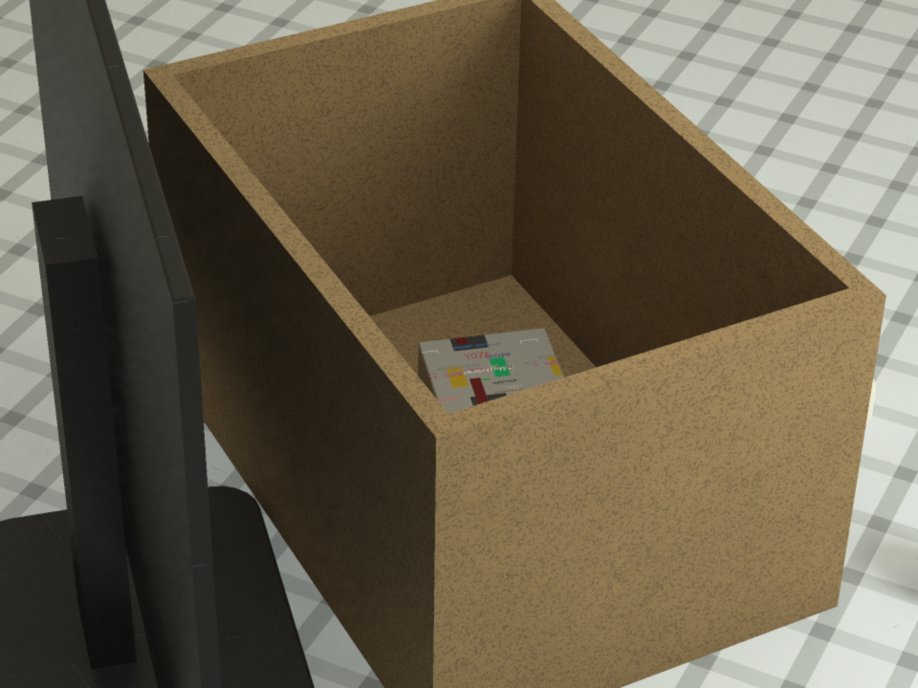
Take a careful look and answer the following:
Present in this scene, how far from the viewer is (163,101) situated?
4.389 ft

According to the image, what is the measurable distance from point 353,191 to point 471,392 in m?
0.153

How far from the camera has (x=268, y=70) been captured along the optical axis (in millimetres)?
1382

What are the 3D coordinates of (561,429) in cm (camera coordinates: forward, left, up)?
(112.7, -5.0, -4.2)

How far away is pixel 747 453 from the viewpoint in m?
1.205

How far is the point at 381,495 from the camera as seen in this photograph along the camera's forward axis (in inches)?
46.52

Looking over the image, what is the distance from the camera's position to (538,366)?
4.738 ft

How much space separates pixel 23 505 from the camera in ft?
4.520

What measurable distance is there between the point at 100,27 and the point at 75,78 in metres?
0.151

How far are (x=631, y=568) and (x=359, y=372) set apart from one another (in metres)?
0.182

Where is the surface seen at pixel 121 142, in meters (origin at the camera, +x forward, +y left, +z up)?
(0.899, 0.131, 0.078)

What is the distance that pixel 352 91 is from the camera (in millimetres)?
1420

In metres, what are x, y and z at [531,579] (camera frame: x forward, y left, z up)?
(1.179, -0.037, -0.120)

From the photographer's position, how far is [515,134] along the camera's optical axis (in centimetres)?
150.2

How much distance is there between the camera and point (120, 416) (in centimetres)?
113.1

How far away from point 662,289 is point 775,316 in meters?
0.212

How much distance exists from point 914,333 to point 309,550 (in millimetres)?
459

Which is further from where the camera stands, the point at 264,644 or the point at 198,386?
the point at 264,644

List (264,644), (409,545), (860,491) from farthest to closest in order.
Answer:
(860,491) > (264,644) > (409,545)

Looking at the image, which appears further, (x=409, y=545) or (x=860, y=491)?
(x=860, y=491)

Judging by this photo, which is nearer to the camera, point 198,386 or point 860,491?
point 198,386

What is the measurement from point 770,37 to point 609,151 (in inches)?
19.50

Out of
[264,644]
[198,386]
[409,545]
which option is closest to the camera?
[198,386]
